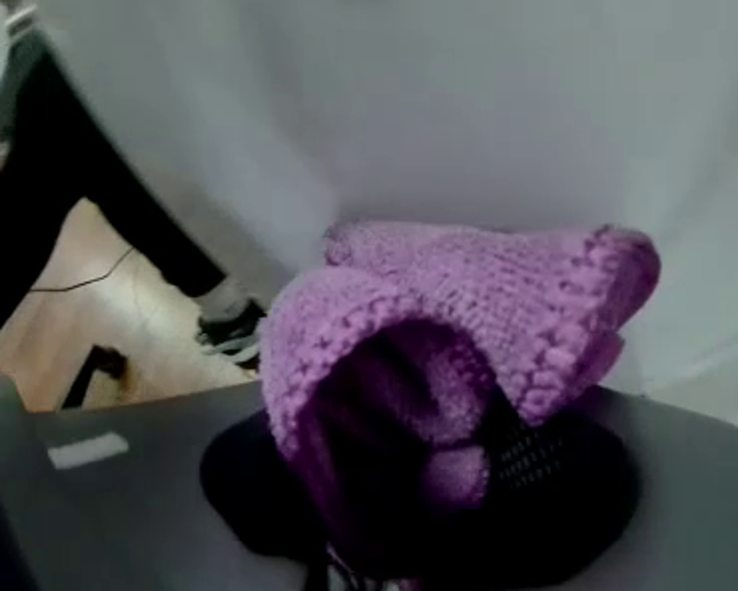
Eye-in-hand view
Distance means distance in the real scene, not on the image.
How far from pixel (x=252, y=428) is pixel (x=461, y=408)? -> 46 millimetres.
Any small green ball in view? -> No.
Locate a purple knitted cloth with one point. Don't guess: give "can't see it" if it isn't shown. -> (x=451, y=352)
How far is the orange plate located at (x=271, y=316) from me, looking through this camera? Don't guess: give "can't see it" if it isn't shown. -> can't see it
